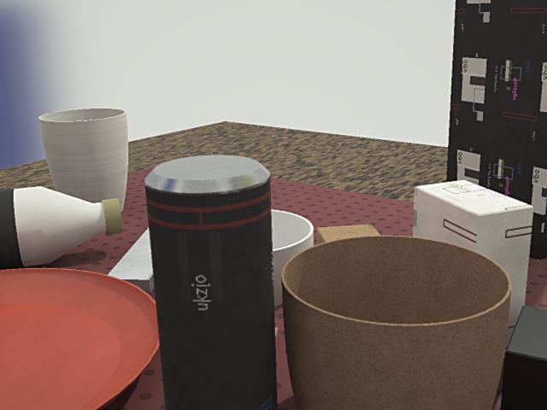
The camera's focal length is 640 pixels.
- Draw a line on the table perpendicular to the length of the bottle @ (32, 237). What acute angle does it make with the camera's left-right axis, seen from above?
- around 72 deg
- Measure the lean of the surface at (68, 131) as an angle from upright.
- around 1 deg
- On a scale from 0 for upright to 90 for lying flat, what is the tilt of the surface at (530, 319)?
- around 90 deg
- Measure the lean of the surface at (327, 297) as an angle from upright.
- around 4 deg
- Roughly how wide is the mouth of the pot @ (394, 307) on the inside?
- around 10.2 cm
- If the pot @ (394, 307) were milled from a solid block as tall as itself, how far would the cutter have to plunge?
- around 6.9 cm
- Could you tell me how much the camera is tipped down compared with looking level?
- around 17 deg
